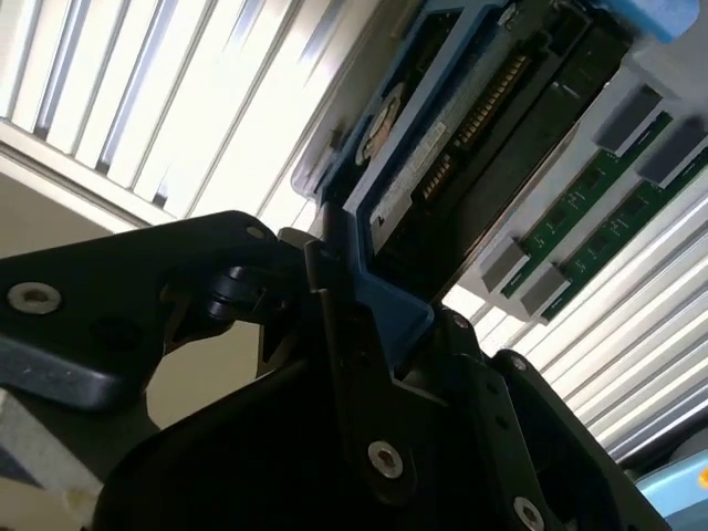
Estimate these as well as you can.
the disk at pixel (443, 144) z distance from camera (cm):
12
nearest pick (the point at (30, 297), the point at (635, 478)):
point at (30, 297)
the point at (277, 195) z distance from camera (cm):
29
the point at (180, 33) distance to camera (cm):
25
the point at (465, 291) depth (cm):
32
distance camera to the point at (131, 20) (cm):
24
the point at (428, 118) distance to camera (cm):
14
